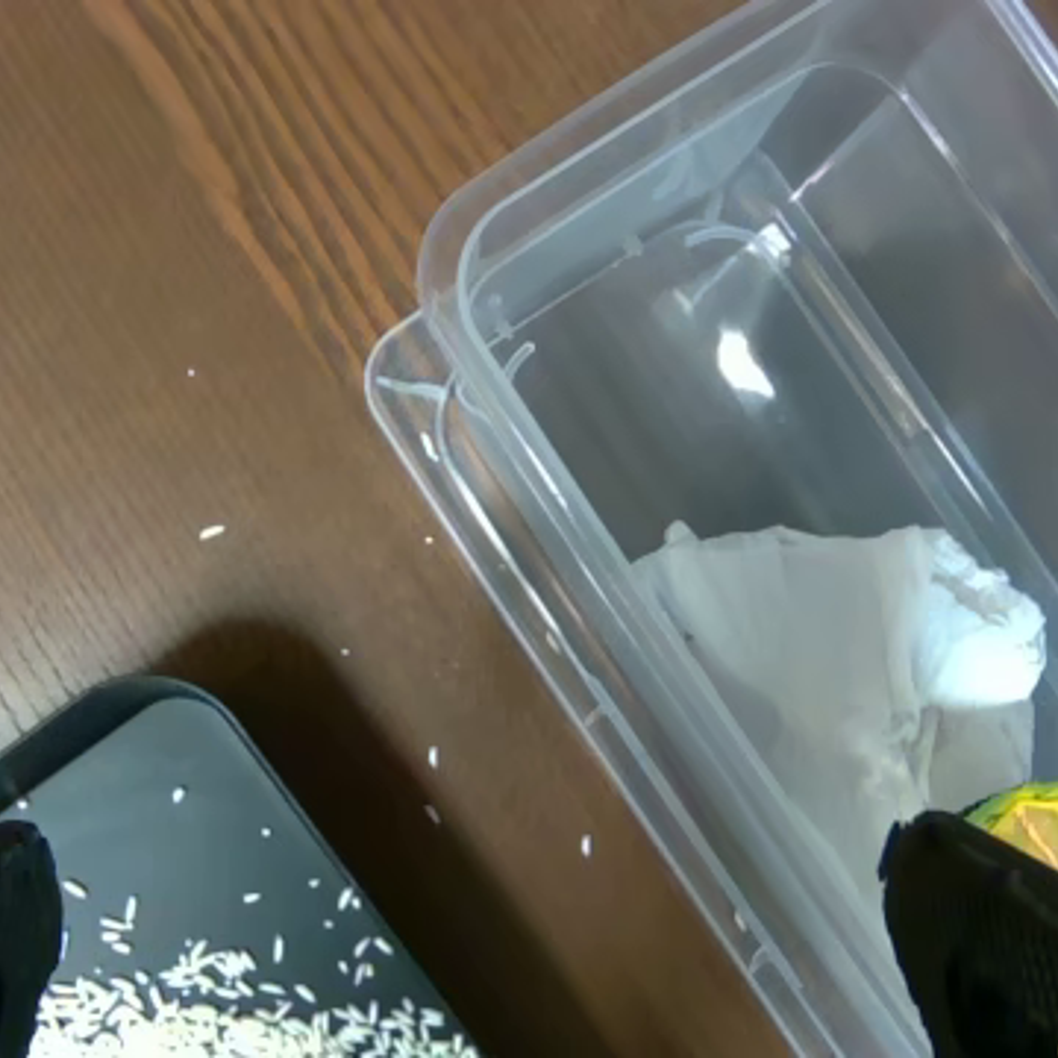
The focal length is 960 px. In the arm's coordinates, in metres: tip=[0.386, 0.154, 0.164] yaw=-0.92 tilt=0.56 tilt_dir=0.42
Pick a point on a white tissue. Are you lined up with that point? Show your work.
White tissue: at (865, 645)
Where the gripper would land: (369, 704)
Error right in the image ≈ 0.128 m
Error up in the image ≈ 0.018 m
Image right, in the arm's axes = (cos(yaw), sin(yaw)) = (cos(-0.92), sin(-0.92)) = (0.606, -0.796)
Image up, in the arm's axes = (-sin(yaw), cos(yaw)) = (0.796, 0.606)
Move = error right * image right + error up * image up = 0.128 * (0.606, -0.796) + 0.018 * (0.796, 0.606) = (0.092, -0.091) m
Goal = tip + move = (0.386, 0.154) + (0.092, -0.091) = (0.478, 0.063) m
Length of the move = sqrt(0.092^2 + (-0.091)^2) = 0.129 m
Lined up (within 0.02 m)? 0.129 >= 0.02, so no
